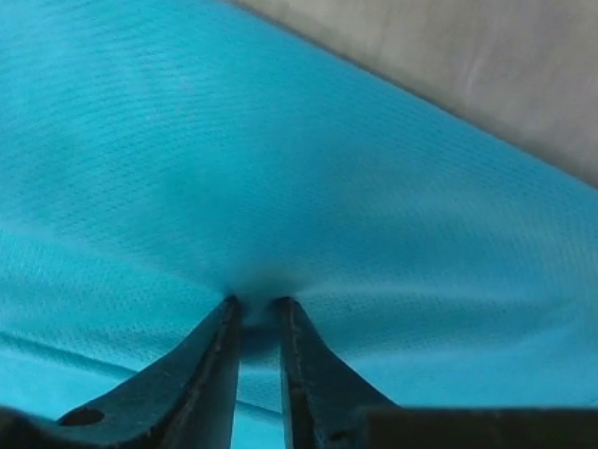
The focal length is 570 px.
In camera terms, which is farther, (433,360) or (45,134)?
(433,360)

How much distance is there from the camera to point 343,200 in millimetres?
127

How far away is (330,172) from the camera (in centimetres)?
12.3

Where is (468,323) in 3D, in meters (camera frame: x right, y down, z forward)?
(0.046, 0.027, 0.154)

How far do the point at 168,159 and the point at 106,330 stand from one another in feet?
0.198

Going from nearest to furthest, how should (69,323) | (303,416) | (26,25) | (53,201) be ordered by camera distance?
1. (303,416)
2. (26,25)
3. (53,201)
4. (69,323)

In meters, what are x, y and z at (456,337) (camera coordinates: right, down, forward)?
(0.044, 0.032, 0.159)

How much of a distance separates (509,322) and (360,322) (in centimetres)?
4.1

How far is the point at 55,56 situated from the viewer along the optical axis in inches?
4.13

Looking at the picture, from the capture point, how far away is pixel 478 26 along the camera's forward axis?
0.354ft

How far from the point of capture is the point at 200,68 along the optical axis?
0.107 metres

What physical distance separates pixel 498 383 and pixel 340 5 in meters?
0.127

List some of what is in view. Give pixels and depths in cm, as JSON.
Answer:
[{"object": "teal t-shirt", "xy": [95, 116], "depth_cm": 11.3}]

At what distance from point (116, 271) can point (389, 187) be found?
0.228ft

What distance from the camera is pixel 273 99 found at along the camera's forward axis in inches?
4.40

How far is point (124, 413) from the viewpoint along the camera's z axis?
0.243 feet

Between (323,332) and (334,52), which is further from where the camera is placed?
(323,332)

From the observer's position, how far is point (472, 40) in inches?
4.30
